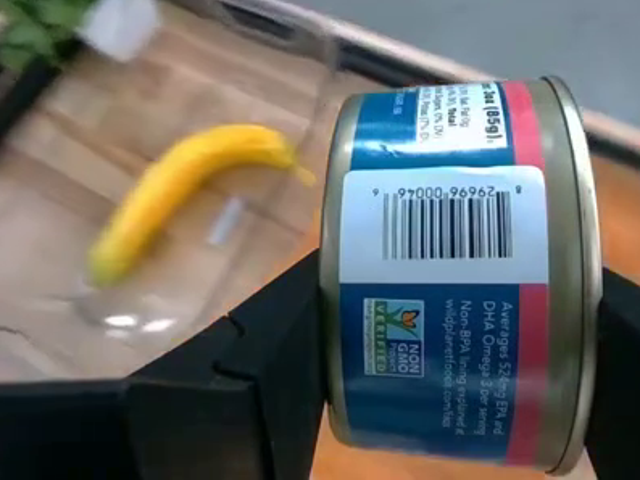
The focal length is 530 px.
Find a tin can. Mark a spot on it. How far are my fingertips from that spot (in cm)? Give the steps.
Where the fingertips would meet: at (451, 275), depth ≈ 10.9 cm
Tin can: at (452, 279), depth ≈ 8.1 cm
Forward = object depth - fingertip depth = 8.1 - 10.9 = -2.8 cm
Right of the fingertips ≈ -0.3 cm
Down from the fingertips ≈ -0.4 cm
Distance = √(forward² + right² + down²) = √((-2.8)² + (-0.3)² + (-0.4)²) = 2.8 cm
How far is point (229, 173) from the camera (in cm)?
41.8
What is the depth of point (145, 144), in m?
0.441
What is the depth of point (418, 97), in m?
0.102
